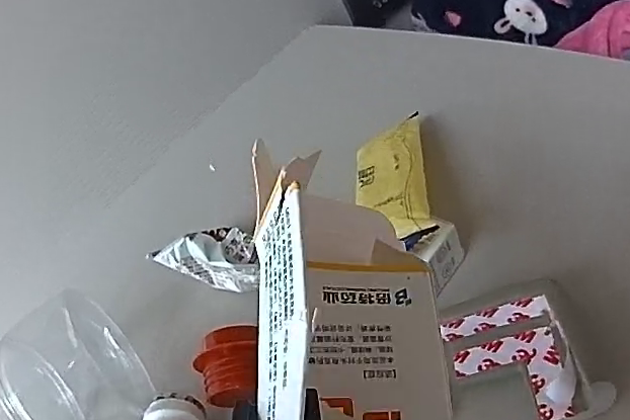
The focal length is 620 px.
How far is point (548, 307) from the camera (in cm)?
23.5
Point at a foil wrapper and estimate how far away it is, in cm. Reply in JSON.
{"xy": [205, 258], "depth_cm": 36.1}
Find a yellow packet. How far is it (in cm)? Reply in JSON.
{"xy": [392, 177], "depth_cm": 31.5}
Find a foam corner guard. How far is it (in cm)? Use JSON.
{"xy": [529, 349], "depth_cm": 24.1}
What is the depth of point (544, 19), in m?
0.495
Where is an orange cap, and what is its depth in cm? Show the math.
Pixel: (225, 359)
Edge pixels: (225, 326), (225, 408)
Span in pixels = 408 - 326 = 82 px
True span ≈ 3.9 cm
Depth = focal length * true span / span in pixels = 620 * 3.9 / 82 = 29.5 cm
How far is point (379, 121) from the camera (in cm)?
42.4
